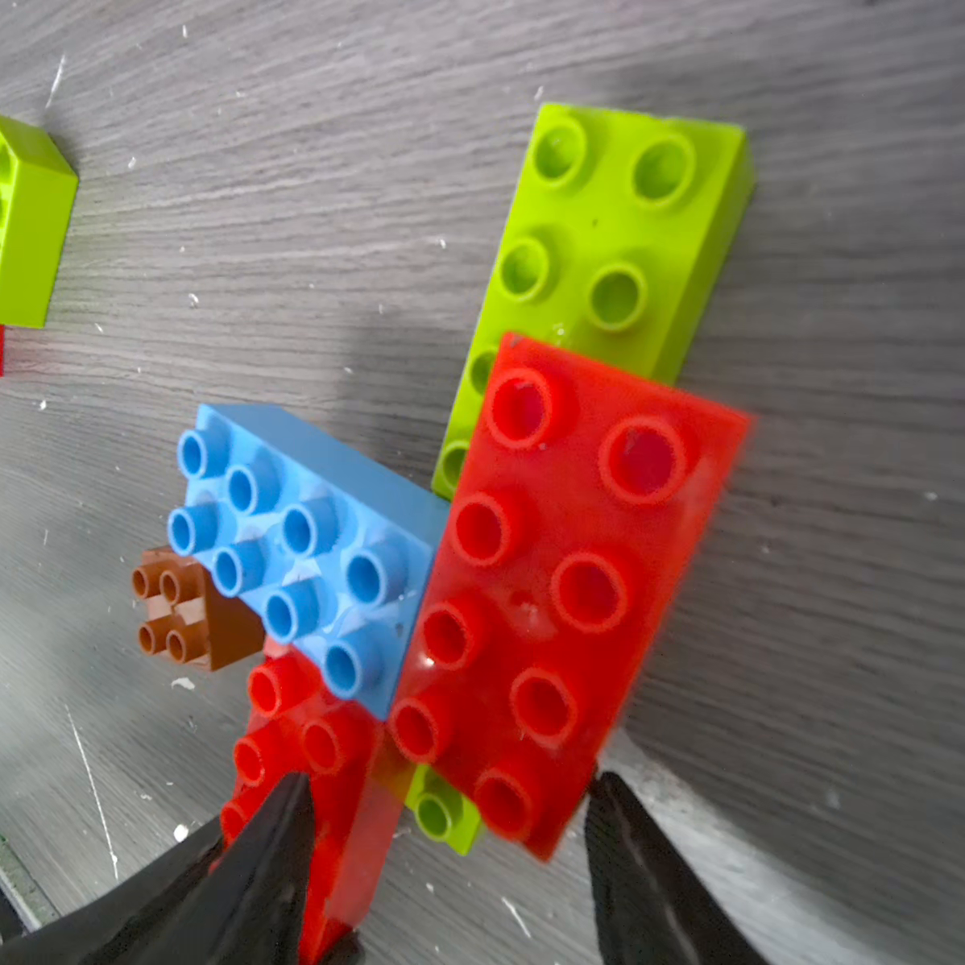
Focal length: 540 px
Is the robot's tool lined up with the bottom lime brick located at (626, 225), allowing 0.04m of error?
nope

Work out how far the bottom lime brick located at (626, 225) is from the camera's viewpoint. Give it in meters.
about 0.078m

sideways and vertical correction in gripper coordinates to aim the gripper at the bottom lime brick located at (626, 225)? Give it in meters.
right: 0.023m, then up: 0.085m

